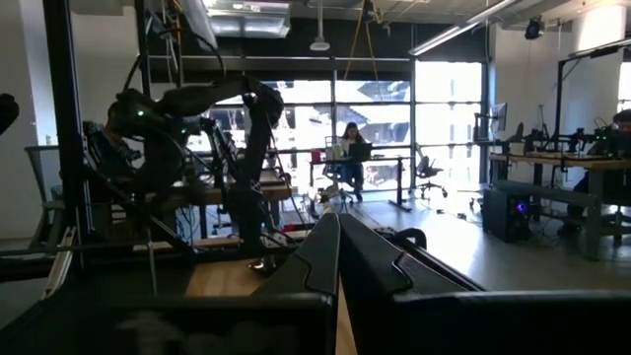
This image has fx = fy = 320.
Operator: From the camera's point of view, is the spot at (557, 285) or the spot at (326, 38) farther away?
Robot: spot at (326, 38)
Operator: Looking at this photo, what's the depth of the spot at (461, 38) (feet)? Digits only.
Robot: 15.7
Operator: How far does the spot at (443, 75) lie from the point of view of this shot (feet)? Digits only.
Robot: 15.8
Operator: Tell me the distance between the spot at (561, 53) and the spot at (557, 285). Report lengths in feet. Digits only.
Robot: 12.3
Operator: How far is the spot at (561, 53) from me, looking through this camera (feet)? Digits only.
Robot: 14.8
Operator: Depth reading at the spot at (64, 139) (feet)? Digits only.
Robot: 2.1
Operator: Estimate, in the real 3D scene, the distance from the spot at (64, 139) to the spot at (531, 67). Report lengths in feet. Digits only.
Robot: 18.0
